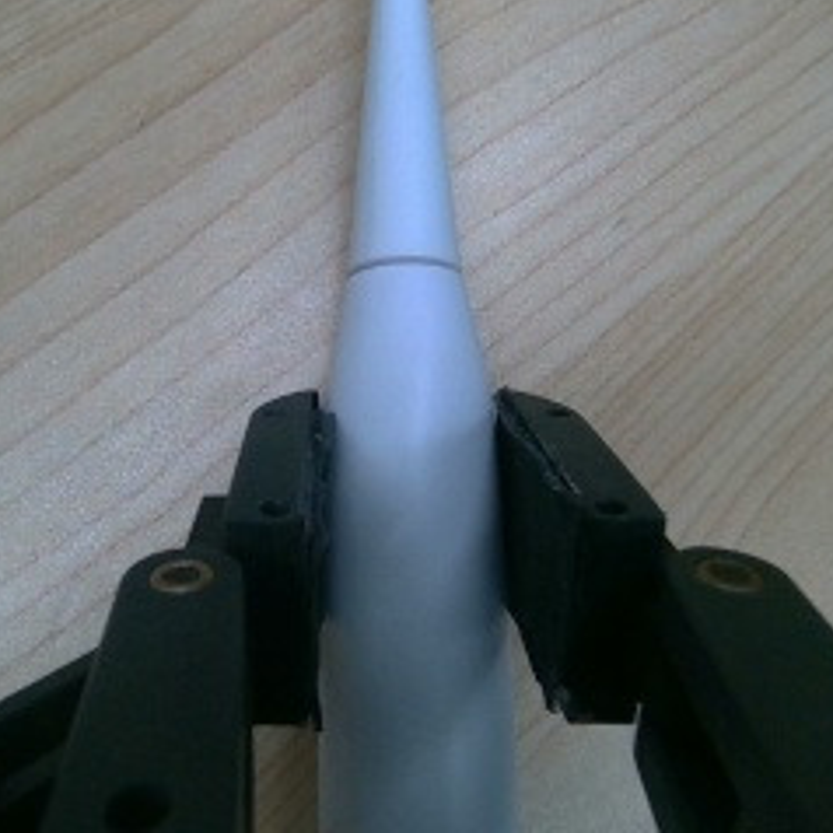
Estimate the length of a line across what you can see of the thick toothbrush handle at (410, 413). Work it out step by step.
True span ~ 1.9 cm
Opposite edges: (334, 413), (491, 413)
Span in the image = 491 - 334 = 157 px
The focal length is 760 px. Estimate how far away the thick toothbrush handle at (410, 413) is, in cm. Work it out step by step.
Distance = focal length * true span / span in the image = 760 * 1.9 / 157 = 9.2 cm
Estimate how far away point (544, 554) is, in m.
0.08
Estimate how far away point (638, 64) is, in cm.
12.6
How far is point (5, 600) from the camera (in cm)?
10.6
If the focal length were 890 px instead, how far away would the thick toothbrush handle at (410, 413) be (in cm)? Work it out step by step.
Distance = focal length * true span / span in the image = 890 * 1.9 / 157 = 10.8 cm
